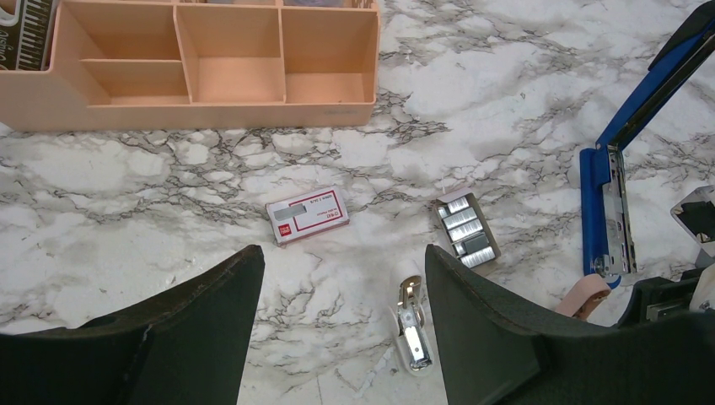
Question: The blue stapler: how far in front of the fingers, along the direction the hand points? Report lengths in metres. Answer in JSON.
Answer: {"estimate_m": 0.112}

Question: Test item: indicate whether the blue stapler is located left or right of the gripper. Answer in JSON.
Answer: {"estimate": "right"}

